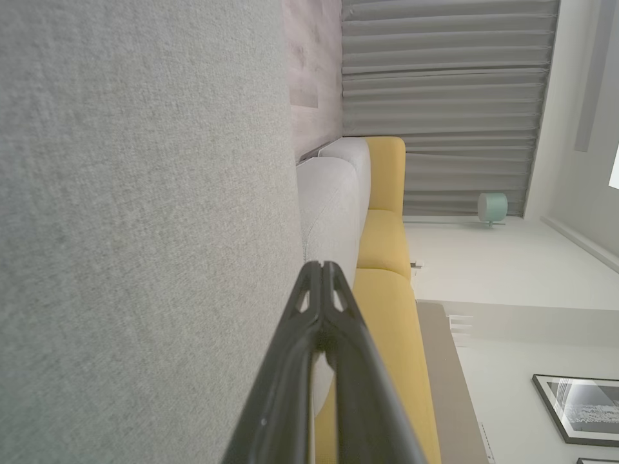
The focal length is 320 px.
Of the two, the spot at (548, 269) and the spot at (163, 185), the farther is the spot at (548, 269).
Relative to the camera, the spot at (166, 269) sits at a depth of 16 centimetres.
Between the spot at (443, 142) and the spot at (129, 222), the nearer to the camera turns out to be the spot at (129, 222).
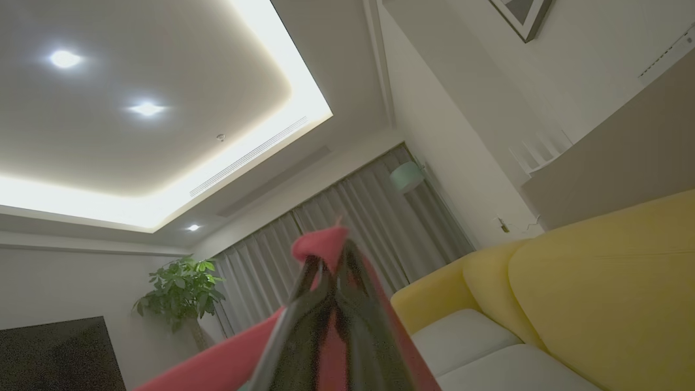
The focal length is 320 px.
Of the two, the spot at (126, 377) and the spot at (413, 232), the farther is the spot at (413, 232).
Relative to the camera, the spot at (645, 145) sits at a depth of 75 centimetres.
Between the spot at (464, 73) and the spot at (338, 48), the nearer to the camera turns out to be the spot at (464, 73).
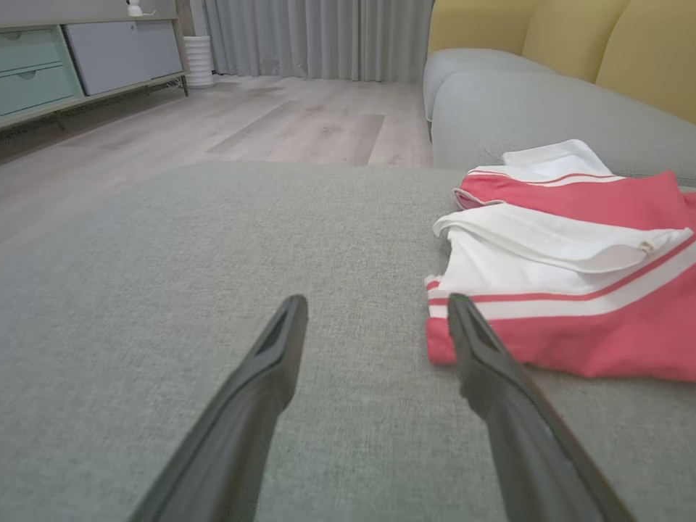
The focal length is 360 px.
Of the two, the spot at (396, 35) and the spot at (642, 111), the farther is the spot at (396, 35).
Relative to the camera, the spot at (556, 85) sits at a depth of 98 centimetres.
Between the spot at (54, 96) and the spot at (66, 409), the nearer to the camera turns out to be the spot at (66, 409).
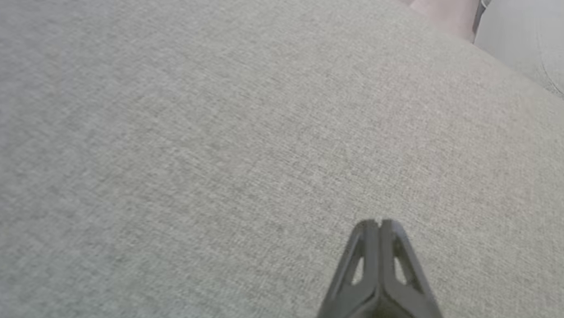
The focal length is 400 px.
Of the two, the spot at (318, 141) and the spot at (226, 292), the farther is the spot at (318, 141).
Relative to the camera, the spot at (112, 50) sits at a depth of 20 centimetres.
Between the spot at (262, 98) and the spot at (115, 277), the nearer to the camera turns out to be the spot at (115, 277).
